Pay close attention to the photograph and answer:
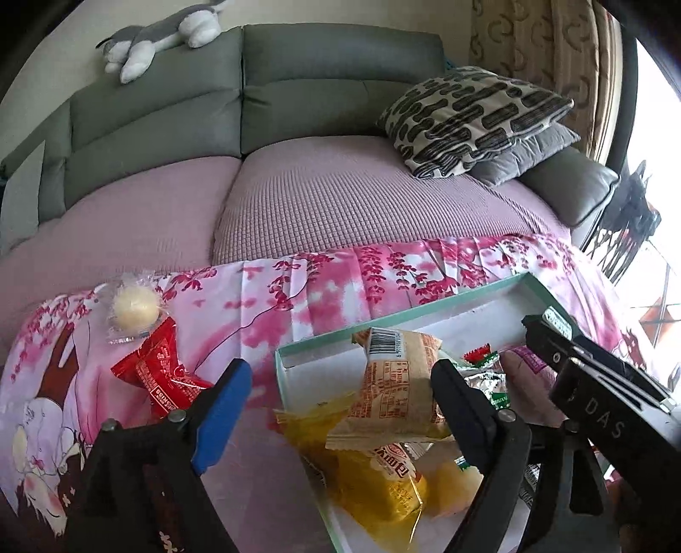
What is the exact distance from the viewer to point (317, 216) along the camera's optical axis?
360 mm

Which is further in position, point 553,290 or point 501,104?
point 501,104

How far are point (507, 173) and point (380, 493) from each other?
606mm

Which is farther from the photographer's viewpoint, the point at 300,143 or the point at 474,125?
the point at 300,143

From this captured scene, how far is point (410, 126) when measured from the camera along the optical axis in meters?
0.45

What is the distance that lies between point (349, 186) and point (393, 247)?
0.16 meters

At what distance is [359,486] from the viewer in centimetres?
11.1

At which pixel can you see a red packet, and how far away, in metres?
(161, 374), 0.144 metres

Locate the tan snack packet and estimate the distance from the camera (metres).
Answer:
[398,391], 0.112 metres

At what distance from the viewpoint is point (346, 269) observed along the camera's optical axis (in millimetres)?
275

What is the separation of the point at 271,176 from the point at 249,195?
0.08m

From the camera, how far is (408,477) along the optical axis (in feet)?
0.36

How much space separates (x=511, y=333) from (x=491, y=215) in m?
0.26

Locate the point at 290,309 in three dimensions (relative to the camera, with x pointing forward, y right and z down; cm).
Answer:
(24.2, -4.5, 1.5)

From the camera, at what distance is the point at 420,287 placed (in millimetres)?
263

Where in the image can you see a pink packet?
(523, 370)

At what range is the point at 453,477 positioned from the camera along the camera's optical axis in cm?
11.9

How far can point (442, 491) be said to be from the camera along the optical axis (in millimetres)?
114

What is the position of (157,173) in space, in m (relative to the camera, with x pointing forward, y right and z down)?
(0.554, -0.518, -0.339)

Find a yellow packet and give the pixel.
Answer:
[383,480]

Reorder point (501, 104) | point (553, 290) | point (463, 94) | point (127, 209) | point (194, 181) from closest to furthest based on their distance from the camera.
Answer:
point (553, 290)
point (501, 104)
point (463, 94)
point (127, 209)
point (194, 181)

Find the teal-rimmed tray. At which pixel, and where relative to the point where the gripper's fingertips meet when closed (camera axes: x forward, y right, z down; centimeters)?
(427, 309), offset (8.8, 7.6, -2.0)

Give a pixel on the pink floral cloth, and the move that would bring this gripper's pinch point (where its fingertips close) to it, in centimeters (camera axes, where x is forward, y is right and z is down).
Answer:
(298,297), offset (12.2, -4.0, -3.0)
